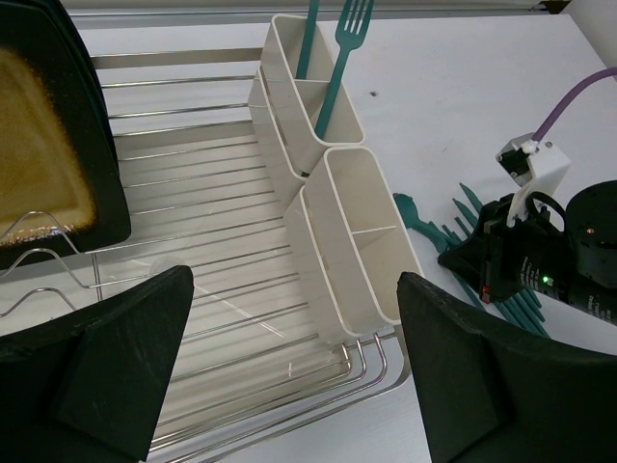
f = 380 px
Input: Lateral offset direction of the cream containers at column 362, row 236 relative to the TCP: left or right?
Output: Right
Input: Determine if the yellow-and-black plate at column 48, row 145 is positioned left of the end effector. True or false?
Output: True
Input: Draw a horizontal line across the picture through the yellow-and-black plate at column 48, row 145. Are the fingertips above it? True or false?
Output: False
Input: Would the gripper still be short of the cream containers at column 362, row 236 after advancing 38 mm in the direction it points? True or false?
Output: True
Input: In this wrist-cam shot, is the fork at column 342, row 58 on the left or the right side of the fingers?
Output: Right
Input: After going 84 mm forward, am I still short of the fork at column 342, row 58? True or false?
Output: True
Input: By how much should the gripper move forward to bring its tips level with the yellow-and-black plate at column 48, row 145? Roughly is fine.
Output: 112 mm
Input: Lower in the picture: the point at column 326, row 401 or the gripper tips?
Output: The point at column 326, row 401
